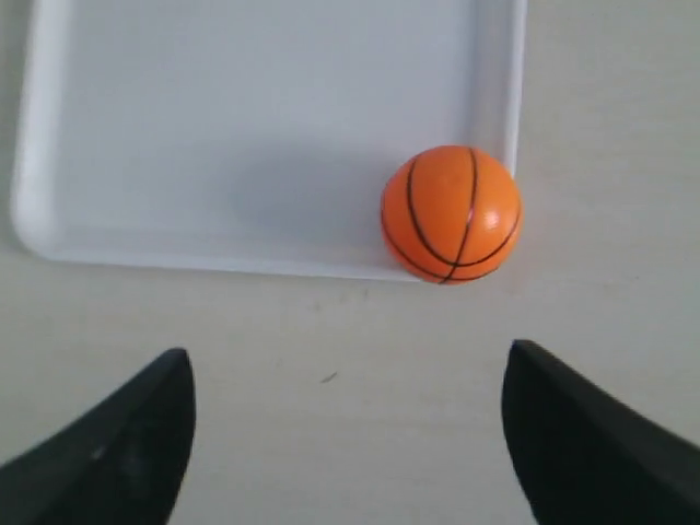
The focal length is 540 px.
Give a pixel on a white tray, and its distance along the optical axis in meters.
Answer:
(220, 131), 0.289 meters

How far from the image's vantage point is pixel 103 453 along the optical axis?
77 millimetres

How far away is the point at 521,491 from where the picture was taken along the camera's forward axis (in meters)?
0.254

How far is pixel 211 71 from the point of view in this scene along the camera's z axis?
11.49 inches

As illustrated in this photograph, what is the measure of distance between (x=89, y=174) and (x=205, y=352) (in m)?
0.118

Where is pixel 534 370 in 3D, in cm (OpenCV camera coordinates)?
(3.5, 2.5, 10.3)

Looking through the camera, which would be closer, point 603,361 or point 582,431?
point 582,431

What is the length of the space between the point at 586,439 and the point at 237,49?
0.865 feet

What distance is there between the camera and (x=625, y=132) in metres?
0.256

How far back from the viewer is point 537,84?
0.865ft

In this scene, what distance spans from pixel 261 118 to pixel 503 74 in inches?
4.89

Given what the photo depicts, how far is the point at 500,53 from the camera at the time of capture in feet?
0.872

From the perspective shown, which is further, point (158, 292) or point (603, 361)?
point (158, 292)

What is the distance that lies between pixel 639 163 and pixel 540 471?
0.199 meters

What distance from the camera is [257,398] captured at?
277 millimetres

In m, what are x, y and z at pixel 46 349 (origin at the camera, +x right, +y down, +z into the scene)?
(-0.165, 0.060, 0.298)

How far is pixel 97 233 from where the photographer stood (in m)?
0.295

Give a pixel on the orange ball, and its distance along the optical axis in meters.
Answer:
[450, 216], 0.208 meters
